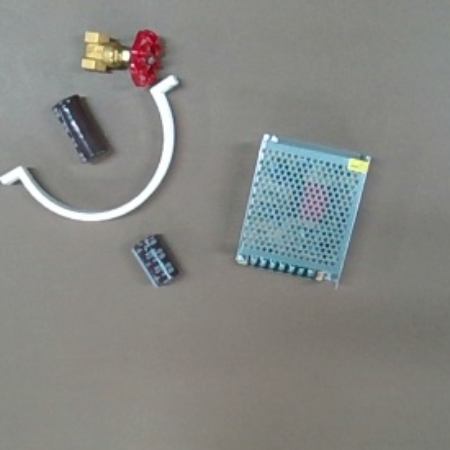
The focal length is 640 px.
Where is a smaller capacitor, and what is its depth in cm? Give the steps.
Location: (72, 110)
Edges: (64, 99), (99, 158)
Apparent span = sqrt((99 - 64)**2 + (158 - 99)**2) = 69 px
Actual span ~ 6.5 cm
Distance = focal length * actual span / apparent span = 640 * 6.5 / 69 = 60.3 cm
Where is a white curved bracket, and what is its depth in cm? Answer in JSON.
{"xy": [17, 175], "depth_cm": 62.0}
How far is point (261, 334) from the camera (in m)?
0.659
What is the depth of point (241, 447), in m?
0.685
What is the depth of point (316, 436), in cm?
67.7
